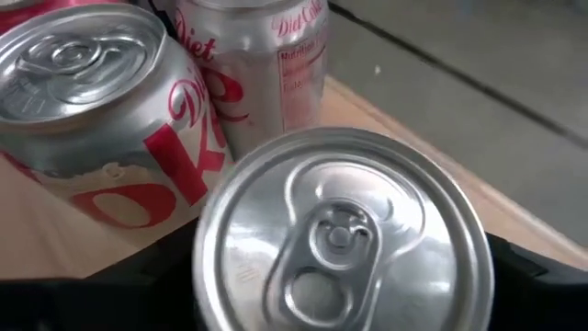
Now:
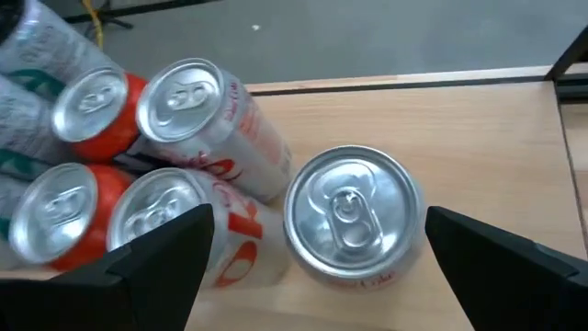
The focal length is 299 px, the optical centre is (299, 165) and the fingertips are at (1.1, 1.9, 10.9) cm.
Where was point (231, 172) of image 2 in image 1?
[231, 105]
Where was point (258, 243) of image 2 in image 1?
[180, 205]
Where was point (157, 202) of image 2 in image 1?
[102, 39]
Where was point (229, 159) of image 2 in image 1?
[240, 86]
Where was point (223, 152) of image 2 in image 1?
[240, 68]
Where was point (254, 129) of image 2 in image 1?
[300, 79]
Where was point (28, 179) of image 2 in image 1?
out of view
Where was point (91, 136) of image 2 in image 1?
out of view
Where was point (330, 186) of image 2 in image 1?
[338, 184]
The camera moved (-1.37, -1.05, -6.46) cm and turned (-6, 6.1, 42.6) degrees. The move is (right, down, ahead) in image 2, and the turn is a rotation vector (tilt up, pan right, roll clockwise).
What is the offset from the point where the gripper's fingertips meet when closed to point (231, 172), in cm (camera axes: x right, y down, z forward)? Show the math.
Same point in image 1: (231, 105)
Lens distortion: small
Without the rotation = (231, 105) rotated by (6, -6.1, -42.6) degrees = (162, 149)
Parallax in x = 162 - 231 = -69 px
Pixels from centre = 162 - 299 = -137 px
Depth = (focal length * move right - pixels from centre * move ahead) / parallax = (299 * (-1.37) - (-137) * (-6.46)) / (-69) = (-409.63 - 885.02) / (-69) = -1294.65 / (-69) = 18.8 cm
Right of the camera = (x - centre x) * depth / focal length = (231 - 299) * 18.8 / 299 = -4.3 cm
Down from the camera = (y - centre y) * depth / focal length = (172 - 165) * 18.8 / 299 = 0.4 cm
From the fingertips = (right, down, depth) - fingertips = (-4.3, 0.4, 18.8) - (1.1, 1.9, 10.9) = (-5.4, -1.5, 7.9) cm
Would the fingertips close on that exact spot? no
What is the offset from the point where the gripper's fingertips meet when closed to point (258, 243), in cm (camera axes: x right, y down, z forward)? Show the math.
Same point in image 1: (180, 205)
Lens distortion: small
Without the rotation = (180, 205) rotated by (6, -6.1, -42.6) degrees = (197, 260)
Parallax in x = 197 - 258 = -61 px
Pixels from centre = 197 - 299 = -102 px
Depth = (focal length * move right - pixels from centre * move ahead) / parallax = (299 * (-1.37) - (-102) * (-6.46)) / (-61) = (-409.63 - 658.92) / (-61) = -1068.55 / (-61) = 17.5 cm
Right of the camera = (x - centre x) * depth / focal length = (258 - 299) * 17.5 / 299 = -2.4 cm
Down from the camera = (y - centre y) * depth / focal length = (243 - 165) * 17.5 / 299 = 4.6 cm
From the fingertips = (right, down, depth) - fingertips = (-2.4, 4.6, 17.5) - (1.1, 1.9, 10.9) = (-3.5, 2.7, 6.6) cm
Would the fingertips close on that exact spot? no
